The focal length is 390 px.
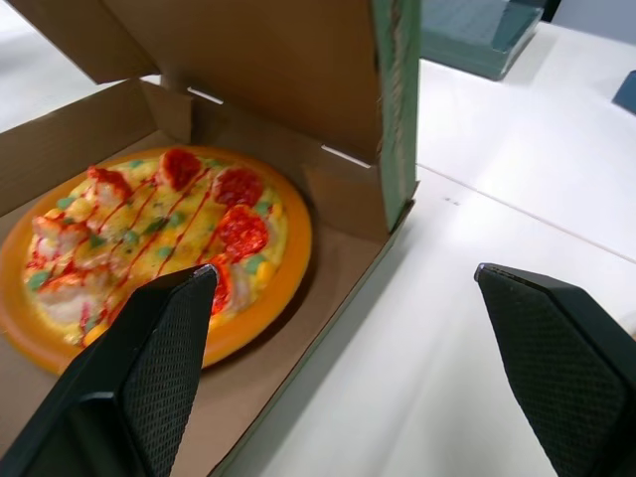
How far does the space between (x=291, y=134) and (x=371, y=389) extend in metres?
0.160

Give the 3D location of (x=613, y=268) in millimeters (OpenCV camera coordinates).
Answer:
(189, 18, 246)

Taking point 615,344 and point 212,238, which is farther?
point 212,238

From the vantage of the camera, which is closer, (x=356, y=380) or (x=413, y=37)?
(x=413, y=37)

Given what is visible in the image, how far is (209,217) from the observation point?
225mm

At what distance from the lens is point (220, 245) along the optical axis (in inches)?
8.32

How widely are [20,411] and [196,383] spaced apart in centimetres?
16.1

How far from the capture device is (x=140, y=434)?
60 millimetres

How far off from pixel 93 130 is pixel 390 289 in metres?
0.232

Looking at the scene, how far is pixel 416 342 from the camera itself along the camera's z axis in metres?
0.206

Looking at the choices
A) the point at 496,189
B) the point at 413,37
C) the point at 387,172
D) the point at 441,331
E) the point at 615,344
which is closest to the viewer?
the point at 615,344

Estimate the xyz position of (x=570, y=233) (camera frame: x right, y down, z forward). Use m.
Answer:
(0.172, -0.005, 0.263)

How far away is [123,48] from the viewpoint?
0.254m

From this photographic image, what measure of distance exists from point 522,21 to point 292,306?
0.435 m

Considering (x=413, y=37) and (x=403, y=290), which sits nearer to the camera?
(x=413, y=37)

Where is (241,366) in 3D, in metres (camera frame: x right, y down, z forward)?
(-0.038, 0.062, 0.191)

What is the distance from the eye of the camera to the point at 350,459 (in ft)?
0.558

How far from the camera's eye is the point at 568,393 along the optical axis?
0.220 ft

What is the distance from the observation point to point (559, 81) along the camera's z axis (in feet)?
1.320

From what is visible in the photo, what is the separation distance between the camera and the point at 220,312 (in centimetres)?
18.3

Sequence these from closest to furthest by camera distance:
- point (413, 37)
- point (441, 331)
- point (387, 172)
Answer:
1. point (413, 37)
2. point (387, 172)
3. point (441, 331)

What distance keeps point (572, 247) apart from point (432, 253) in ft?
0.320

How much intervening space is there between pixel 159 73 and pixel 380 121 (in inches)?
8.38
